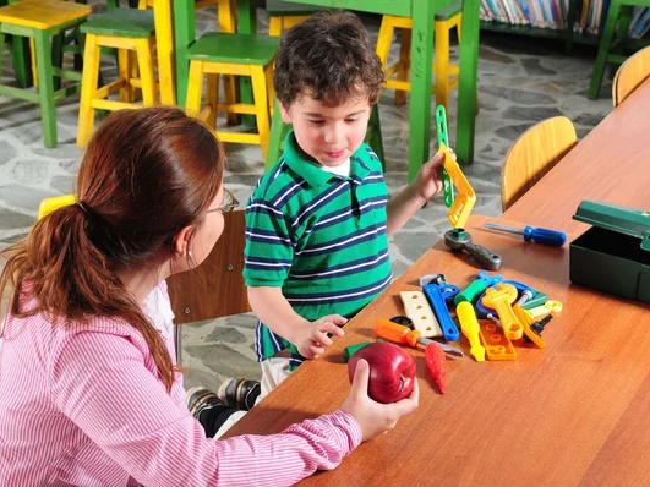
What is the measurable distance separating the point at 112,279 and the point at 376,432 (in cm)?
41

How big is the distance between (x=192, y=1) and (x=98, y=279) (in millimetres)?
3000

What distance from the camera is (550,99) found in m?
5.16

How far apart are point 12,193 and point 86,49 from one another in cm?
72

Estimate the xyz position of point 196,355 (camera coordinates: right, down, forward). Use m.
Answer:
(-0.39, 0.34, 3.12)

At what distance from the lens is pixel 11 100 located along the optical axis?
17.0ft

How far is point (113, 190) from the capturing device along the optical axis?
135 centimetres

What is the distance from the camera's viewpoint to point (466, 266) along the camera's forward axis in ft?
6.13

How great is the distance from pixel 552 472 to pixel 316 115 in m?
0.84

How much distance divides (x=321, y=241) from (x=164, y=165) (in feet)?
2.21

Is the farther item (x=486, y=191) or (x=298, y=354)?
(x=486, y=191)

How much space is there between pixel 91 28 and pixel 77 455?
10.6 feet

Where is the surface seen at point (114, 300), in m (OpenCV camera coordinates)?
(-0.28, 0.07, 1.34)

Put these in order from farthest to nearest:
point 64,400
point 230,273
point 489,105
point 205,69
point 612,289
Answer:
point 489,105 → point 205,69 → point 230,273 → point 612,289 → point 64,400

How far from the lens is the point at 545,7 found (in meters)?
5.69

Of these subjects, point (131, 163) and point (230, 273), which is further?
point (230, 273)

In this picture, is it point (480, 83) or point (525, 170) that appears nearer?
point (525, 170)

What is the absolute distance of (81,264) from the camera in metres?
1.33

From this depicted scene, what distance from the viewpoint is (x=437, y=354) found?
1566 millimetres

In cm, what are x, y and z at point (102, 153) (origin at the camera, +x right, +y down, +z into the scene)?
(-30, -12, 136)

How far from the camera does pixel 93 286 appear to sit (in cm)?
133

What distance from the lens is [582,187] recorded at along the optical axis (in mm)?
2158

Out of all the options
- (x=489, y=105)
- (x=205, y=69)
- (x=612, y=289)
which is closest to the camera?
(x=612, y=289)
